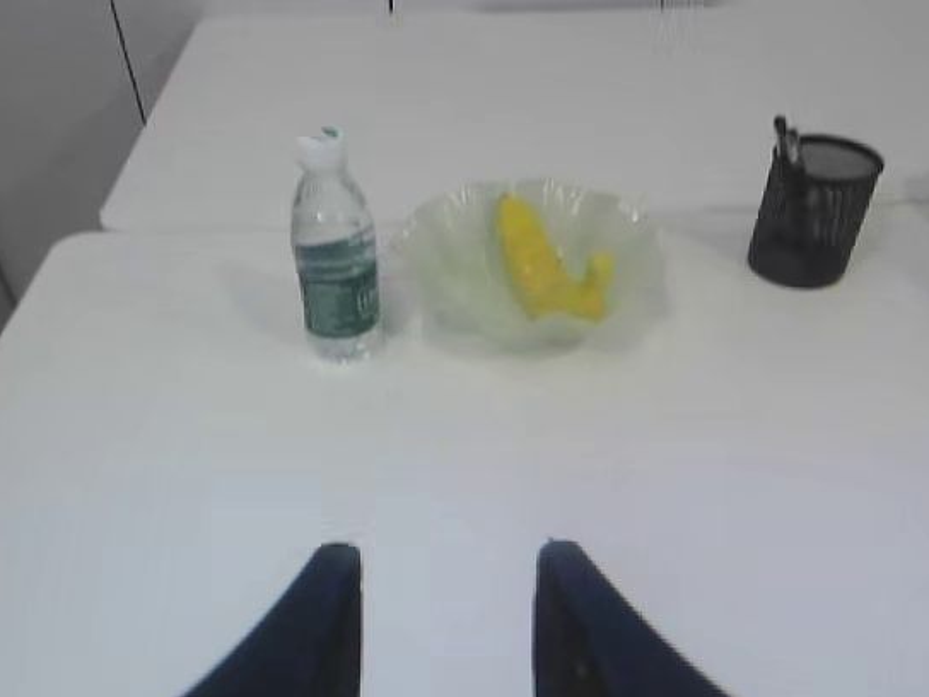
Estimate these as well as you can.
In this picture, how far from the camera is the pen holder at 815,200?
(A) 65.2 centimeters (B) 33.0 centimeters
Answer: A
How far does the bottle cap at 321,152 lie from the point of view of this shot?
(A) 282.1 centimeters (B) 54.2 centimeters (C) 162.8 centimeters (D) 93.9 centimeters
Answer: B
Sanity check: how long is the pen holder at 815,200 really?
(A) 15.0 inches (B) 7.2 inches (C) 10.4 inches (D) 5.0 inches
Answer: D
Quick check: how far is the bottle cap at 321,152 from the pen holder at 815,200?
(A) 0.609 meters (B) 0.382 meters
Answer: B
